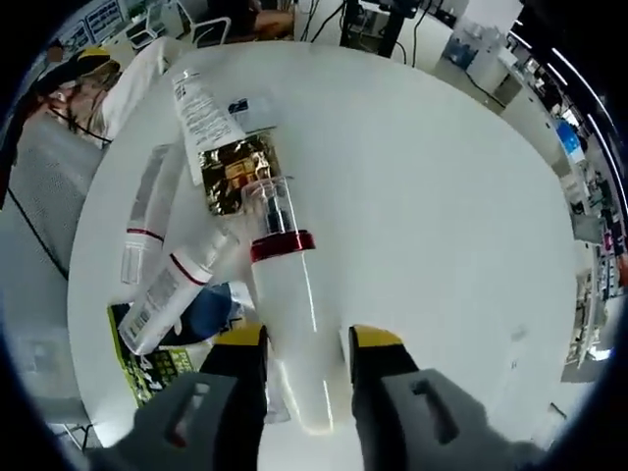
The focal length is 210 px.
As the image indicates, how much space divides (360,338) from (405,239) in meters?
0.106

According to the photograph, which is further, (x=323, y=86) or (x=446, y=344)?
(x=323, y=86)

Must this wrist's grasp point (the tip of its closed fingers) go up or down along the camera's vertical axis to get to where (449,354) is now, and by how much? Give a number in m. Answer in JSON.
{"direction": "down", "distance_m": 0.058}

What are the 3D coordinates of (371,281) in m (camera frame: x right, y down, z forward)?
(0.046, 0.035, 0.153)

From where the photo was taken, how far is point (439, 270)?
15.9cm

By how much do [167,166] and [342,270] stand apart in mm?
196

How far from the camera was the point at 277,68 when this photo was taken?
215 mm

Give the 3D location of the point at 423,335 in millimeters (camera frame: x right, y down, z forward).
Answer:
(96, 86, 143)

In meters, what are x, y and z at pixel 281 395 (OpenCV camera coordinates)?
(-0.022, 0.118, 0.117)

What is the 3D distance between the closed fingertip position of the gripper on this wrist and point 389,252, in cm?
7.4

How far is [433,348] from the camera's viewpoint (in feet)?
0.460

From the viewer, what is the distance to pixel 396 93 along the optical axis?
0.721ft

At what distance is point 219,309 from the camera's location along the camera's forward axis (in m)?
0.127

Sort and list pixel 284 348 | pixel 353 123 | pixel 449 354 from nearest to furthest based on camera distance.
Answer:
pixel 284 348, pixel 449 354, pixel 353 123

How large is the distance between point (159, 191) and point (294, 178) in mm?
114

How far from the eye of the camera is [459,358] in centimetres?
13.8

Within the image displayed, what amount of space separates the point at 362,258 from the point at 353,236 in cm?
1.8

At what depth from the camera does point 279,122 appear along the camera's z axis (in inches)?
7.29

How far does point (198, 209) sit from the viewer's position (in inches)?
6.13

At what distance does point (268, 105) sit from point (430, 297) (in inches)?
9.86

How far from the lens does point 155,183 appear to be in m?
0.158

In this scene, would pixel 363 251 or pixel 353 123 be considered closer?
pixel 363 251

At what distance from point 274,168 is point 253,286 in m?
0.091

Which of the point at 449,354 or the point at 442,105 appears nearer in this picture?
the point at 449,354

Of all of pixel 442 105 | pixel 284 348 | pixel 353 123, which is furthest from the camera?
pixel 442 105

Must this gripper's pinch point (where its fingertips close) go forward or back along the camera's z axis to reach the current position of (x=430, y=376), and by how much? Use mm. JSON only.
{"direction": "back", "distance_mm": 75}

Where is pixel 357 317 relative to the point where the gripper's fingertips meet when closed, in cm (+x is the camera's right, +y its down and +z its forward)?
(2.4, 0.7, 1.7)
